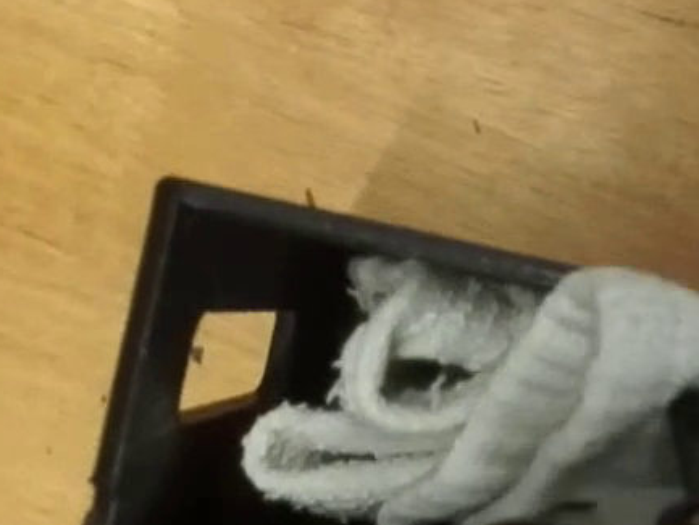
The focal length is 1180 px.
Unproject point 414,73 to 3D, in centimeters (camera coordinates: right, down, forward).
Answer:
(1.8, -5.0, 31.6)

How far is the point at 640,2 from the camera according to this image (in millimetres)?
304

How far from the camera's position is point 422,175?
1.033 ft

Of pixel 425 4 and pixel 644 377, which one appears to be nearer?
pixel 644 377

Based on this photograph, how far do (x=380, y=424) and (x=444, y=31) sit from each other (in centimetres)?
15.7

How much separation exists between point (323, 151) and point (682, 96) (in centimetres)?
9.5

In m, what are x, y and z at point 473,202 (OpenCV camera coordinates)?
(0.033, -0.016, 0.312)

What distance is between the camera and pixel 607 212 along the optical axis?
1.000 feet

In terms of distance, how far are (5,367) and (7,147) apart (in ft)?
0.19

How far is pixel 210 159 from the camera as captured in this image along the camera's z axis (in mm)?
326

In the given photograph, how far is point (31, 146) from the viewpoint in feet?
1.10

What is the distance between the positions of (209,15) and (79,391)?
0.11 meters

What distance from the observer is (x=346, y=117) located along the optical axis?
319 millimetres

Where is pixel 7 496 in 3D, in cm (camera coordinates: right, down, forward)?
(-9.0, 6.3, 33.5)

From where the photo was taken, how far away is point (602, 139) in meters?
0.31

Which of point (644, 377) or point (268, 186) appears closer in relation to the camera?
point (644, 377)

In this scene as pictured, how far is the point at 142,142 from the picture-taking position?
330 millimetres

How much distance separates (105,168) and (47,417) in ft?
0.23

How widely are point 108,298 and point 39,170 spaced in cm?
3.9

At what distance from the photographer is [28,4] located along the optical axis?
33.7 centimetres
